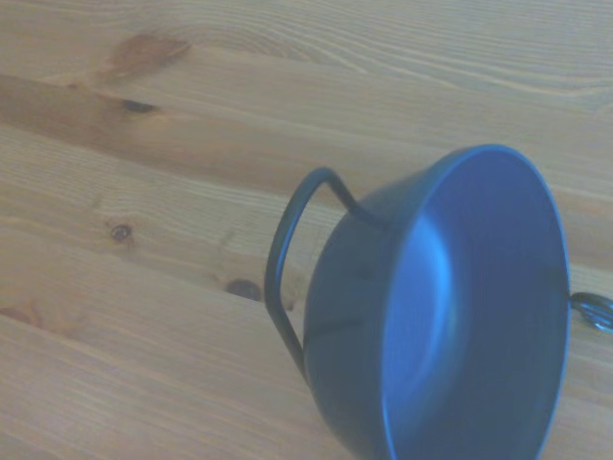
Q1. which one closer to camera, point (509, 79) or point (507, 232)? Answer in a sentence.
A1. The closer one is point (507, 232).

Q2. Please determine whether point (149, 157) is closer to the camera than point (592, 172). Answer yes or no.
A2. No.

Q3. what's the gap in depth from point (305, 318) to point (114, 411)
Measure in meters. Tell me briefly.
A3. 0.094m.

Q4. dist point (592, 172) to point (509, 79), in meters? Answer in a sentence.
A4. My estimate is 0.065m.

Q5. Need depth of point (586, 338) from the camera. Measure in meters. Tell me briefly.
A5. 0.265m.

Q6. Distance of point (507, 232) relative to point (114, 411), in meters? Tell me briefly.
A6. 0.202m

